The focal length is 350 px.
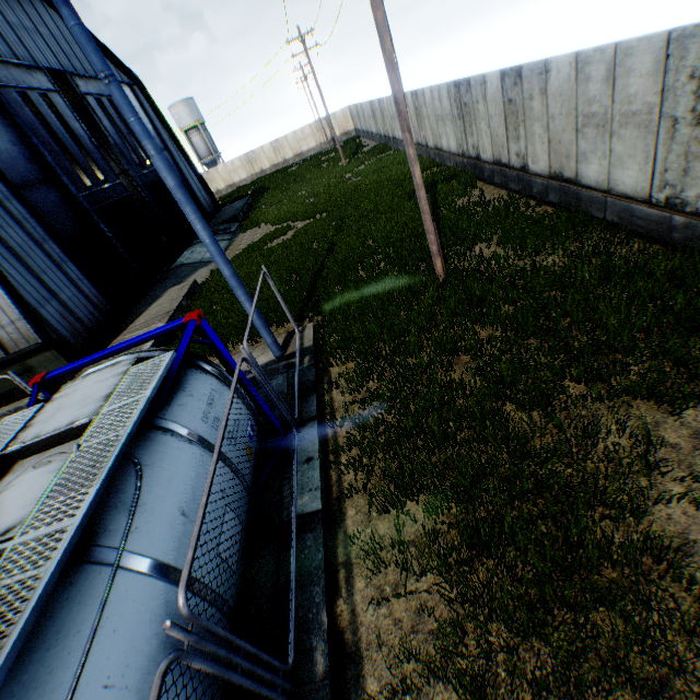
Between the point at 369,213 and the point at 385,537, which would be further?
the point at 369,213

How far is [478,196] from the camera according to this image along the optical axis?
13.3 m

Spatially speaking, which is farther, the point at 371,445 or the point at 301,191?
the point at 301,191

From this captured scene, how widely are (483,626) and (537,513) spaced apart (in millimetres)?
1393

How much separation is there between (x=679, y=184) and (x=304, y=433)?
8.67 meters

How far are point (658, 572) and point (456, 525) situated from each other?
2016 mm

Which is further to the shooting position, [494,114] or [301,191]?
[301,191]

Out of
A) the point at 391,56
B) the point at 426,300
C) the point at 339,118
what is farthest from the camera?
the point at 339,118

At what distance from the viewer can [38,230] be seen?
13773 millimetres

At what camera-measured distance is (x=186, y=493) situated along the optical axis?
3.80 metres

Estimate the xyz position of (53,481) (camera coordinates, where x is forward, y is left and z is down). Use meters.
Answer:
(3.23, 2.74, 1.22)

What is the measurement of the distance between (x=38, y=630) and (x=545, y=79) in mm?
13416

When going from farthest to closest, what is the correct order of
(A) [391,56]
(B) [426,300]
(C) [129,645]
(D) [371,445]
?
(B) [426,300] → (A) [391,56] → (D) [371,445] → (C) [129,645]

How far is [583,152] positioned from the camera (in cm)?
881

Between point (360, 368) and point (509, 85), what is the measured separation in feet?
33.5

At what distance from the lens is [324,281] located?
40.5ft

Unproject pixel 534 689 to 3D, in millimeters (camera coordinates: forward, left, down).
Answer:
(3326, -1751, 3227)

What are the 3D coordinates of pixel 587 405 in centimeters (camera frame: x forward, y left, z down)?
(538, -365, 85)

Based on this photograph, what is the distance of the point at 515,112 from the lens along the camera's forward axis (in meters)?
11.0

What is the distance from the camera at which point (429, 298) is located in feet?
29.7

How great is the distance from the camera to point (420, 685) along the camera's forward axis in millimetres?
3633

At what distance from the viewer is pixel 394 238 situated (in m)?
13.0

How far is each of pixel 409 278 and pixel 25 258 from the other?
45.6 feet
